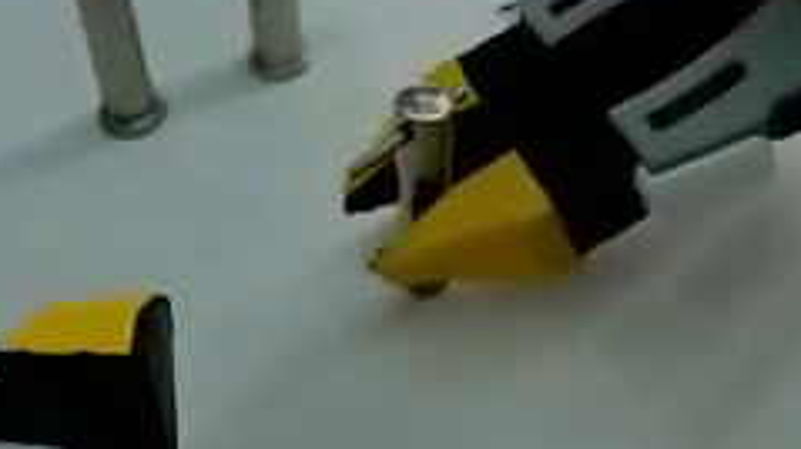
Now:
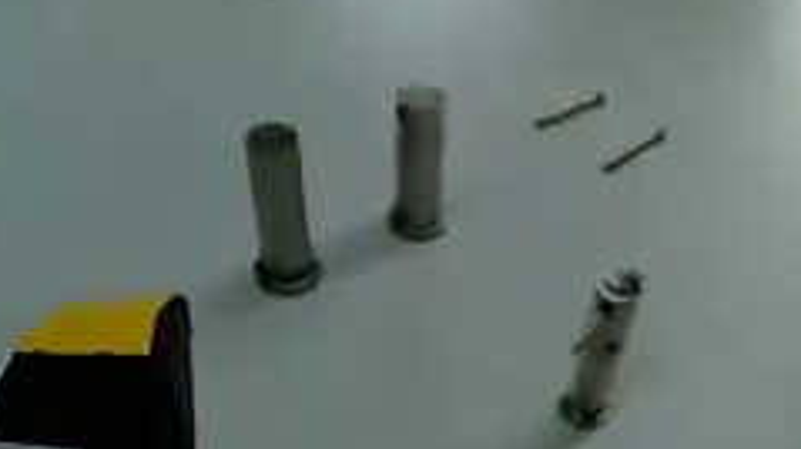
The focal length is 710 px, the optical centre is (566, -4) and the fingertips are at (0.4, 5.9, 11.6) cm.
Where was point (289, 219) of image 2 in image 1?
[125, 57]
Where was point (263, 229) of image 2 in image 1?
[98, 69]
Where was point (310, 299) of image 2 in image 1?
[149, 140]
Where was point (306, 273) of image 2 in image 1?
[147, 113]
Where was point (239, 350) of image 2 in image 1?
[65, 193]
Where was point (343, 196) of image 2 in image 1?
[209, 37]
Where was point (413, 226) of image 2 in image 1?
[270, 65]
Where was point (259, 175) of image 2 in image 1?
[89, 10]
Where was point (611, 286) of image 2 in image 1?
[416, 105]
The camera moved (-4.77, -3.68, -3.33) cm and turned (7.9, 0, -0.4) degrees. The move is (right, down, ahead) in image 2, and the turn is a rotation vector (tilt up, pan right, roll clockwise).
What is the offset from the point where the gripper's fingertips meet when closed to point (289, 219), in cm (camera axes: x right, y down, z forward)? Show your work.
Match in image 1: (125, 57)
Lens distortion: too large to triangulate
Depth ≈ 22.4 cm
Right of the camera ≈ -9.6 cm
Down from the camera ≈ 7.7 cm
From the fingertips = (right, down, depth) − fingertips = (-9.6, 7.7, 22.4) − (0.4, 5.9, 11.6) = (-10.0, 1.8, 10.8) cm
Would closing now pinch that exact spot? no
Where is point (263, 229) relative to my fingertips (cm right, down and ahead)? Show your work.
Match in image 1: (98, 69)
Lens distortion: too large to triangulate
Depth ≈ 22.4 cm
Right of the camera ≈ -10.7 cm
Down from the camera ≈ 8.2 cm
From the fingertips = (right, down, depth) − fingertips = (-10.7, 8.2, 22.4) − (0.4, 5.9, 11.6) = (-11.1, 2.3, 10.8) cm
Would closing now pinch that exact spot? no
